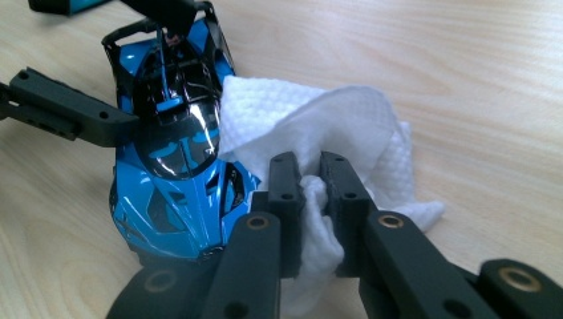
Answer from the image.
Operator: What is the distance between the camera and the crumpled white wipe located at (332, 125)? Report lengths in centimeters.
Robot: Its depth is about 9.0 centimeters.
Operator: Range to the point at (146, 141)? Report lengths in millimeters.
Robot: It's about 125 millimeters away.
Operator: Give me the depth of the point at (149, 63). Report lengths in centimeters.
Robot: The camera is 15.0 centimeters from the point at (149, 63).
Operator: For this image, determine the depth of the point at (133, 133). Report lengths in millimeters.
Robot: I'd estimate 122 millimeters.
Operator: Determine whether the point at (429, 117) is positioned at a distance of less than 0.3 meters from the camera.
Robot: yes
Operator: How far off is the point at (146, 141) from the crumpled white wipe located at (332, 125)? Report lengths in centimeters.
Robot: Around 8.2 centimeters.
